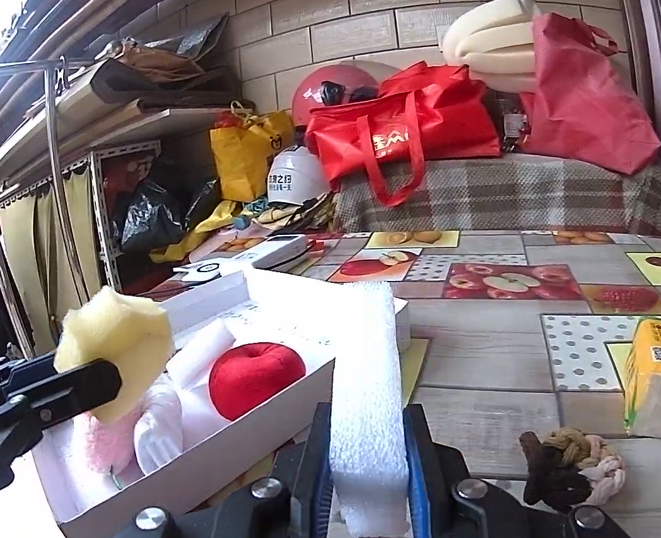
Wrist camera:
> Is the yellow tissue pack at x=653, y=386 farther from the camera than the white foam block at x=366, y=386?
yes
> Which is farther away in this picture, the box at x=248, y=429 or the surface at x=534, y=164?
surface at x=534, y=164
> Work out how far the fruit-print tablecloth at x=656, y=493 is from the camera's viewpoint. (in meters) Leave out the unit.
0.13
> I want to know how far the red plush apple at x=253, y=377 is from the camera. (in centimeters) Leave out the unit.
23
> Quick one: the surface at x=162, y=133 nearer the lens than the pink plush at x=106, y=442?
no
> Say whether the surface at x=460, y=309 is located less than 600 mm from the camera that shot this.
yes
